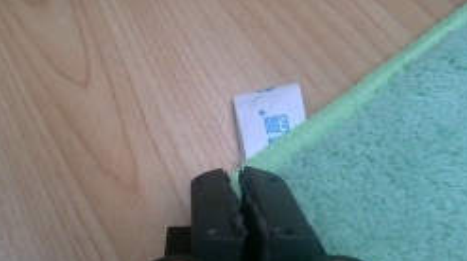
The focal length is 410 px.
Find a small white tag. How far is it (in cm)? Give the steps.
Location: (269, 108)
Edges: (239, 128), (303, 112)
Apparent size = sqrt((303 - 239)**2 + (128 - 112)**2) = 66 px
Actual size ~ 2.1 cm
Distance from the camera = focal length * actual size / apparent size = 410 * 2.1 / 66 = 13.0 cm
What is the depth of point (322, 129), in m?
0.126
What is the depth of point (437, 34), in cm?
13.9
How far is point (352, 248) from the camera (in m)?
0.108
